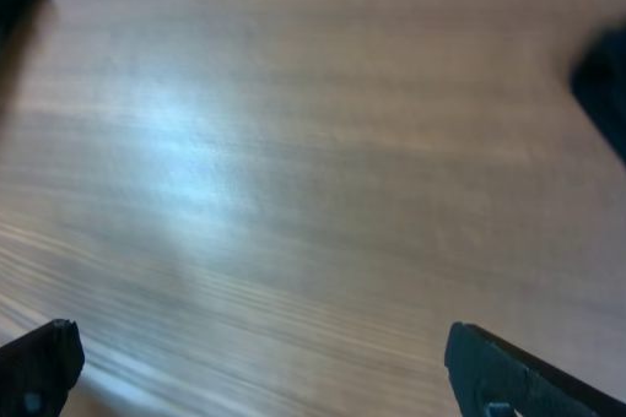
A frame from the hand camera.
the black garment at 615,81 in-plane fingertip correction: Right by 22.8 centimeters, up by 3.2 centimeters.
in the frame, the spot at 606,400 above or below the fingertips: Below.
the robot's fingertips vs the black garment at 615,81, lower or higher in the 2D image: Lower.
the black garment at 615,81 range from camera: 25.7 centimeters.
